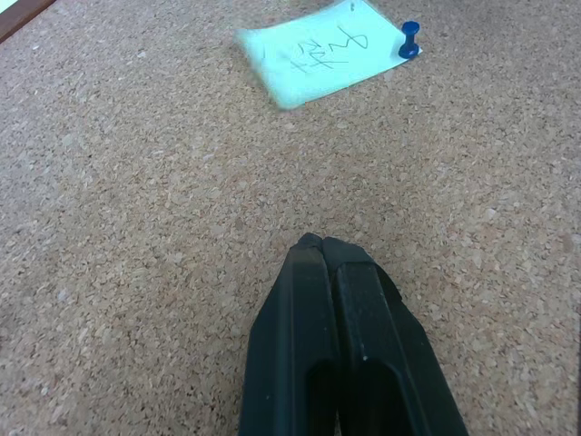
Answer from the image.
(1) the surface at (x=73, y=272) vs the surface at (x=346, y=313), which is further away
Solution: The surface at (x=73, y=272).
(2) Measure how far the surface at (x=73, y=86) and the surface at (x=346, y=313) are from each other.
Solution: ~15.7 centimetres.
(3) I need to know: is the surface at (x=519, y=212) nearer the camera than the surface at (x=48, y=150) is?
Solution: Yes.
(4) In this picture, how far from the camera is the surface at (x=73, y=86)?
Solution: ~15.3 centimetres.
